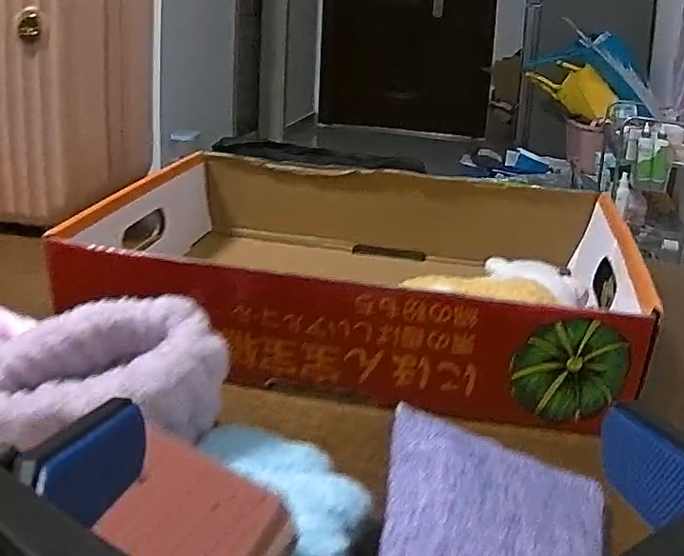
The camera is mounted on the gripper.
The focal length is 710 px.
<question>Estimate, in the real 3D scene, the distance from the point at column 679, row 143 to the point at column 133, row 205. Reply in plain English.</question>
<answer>Straight-line distance, the point at column 679, row 143 to the point at column 133, row 205: 68.4 inches.</answer>
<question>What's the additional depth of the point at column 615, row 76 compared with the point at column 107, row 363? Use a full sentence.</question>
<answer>The point at column 615, row 76 is more remote from the camera than the point at column 107, row 363 by 79.9 inches.</answer>
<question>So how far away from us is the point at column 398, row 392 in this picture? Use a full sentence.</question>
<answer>The point at column 398, row 392 lies at roughly 14.0 inches from the camera.</answer>
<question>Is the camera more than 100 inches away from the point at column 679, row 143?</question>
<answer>no</answer>
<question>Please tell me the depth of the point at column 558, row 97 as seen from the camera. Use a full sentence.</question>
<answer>Along the camera's viewing axis, the point at column 558, row 97 is 101.2 inches out.</answer>
